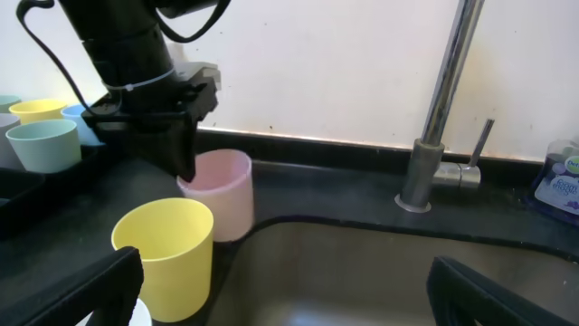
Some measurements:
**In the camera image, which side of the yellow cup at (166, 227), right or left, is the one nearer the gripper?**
right

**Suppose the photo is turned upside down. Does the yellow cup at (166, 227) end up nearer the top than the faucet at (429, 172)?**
yes

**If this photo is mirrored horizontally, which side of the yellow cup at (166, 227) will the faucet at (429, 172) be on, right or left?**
left

